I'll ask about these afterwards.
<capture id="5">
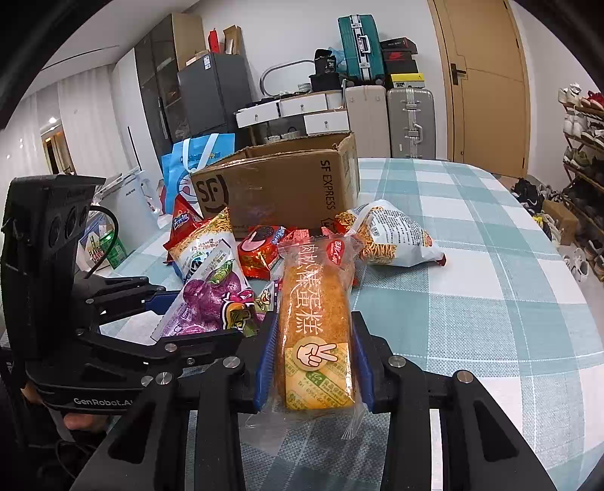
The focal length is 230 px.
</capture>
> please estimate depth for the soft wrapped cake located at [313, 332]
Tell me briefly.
The depth is 9.7 cm.
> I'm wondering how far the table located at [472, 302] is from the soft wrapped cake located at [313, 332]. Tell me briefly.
That's roughly 14.9 cm.
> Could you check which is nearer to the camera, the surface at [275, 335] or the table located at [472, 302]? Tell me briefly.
Should be the surface at [275, 335].
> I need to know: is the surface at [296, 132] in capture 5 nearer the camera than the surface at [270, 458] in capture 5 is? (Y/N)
N
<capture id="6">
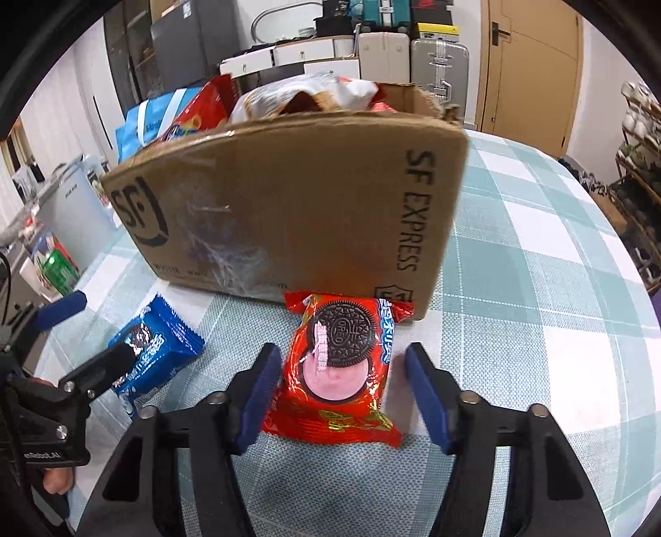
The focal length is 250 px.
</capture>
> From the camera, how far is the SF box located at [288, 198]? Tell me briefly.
That's 8.7 cm.
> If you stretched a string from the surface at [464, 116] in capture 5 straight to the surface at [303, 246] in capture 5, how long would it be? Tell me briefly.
238.4 cm or so.
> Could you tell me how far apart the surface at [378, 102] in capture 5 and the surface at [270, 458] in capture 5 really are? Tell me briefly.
Around 186.9 cm.
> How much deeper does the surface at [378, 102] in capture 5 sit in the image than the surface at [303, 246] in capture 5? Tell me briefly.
Around 121.9 cm, I think.
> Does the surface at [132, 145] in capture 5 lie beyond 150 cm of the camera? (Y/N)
Y
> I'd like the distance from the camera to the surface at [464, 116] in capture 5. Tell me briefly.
150.4 cm from the camera.
